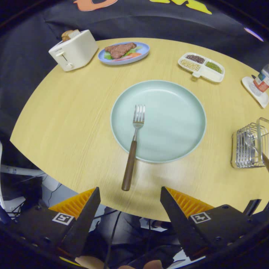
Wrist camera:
The round table near (69, 111) or the pale green plate near (175, 122), which one's closer? -> the pale green plate
The surface at (65, 164) or the surface at (32, 131), which one's closer? -> the surface at (65, 164)
The surface at (179, 97) or the surface at (180, 167), which one's closer? -> the surface at (180, 167)
The surface at (194, 166) or the surface at (142, 93), which one's closer? -> the surface at (194, 166)
The surface at (147, 120) is how far from the camera in inches? -> 10.3 in
Say how far the pale green plate near (175, 122) is from the round table near (69, 111). I need it in inches. -> 11.1 in
If you stretched a string from the surface at (179, 97) straight to the surface at (142, 93), how long would it be in inches? -> 3.6 in
